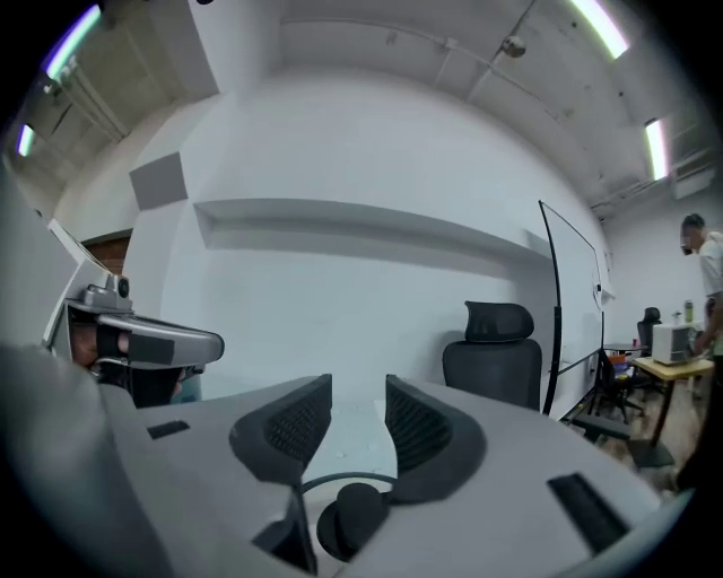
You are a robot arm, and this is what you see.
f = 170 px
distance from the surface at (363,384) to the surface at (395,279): 46 cm
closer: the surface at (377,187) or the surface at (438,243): the surface at (377,187)
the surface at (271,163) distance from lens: 54 cm
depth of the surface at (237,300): 61 cm
